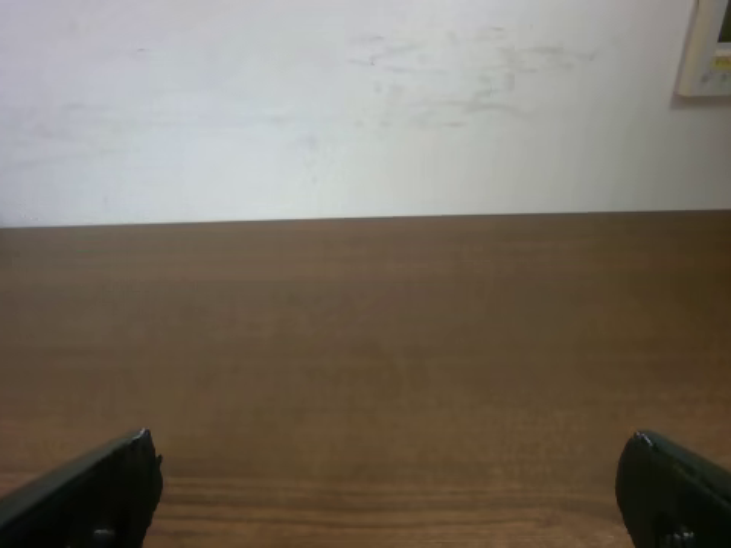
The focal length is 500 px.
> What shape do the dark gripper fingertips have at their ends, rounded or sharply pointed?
Rounded
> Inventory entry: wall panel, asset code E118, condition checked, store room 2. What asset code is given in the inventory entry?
E118
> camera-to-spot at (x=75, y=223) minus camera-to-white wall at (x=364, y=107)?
The distance from the camera to the spot at (x=75, y=223) exceeds that to the white wall at (x=364, y=107) by 8.8 cm.
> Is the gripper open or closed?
Open
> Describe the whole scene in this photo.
A brown surface with a wood-like grain fills the lower part of the view, with nothing resting on it between two dark gripper fingers. Behind it is a white wall with grey scuff marks. Part of a pale device or panel shows at the upper right edge.
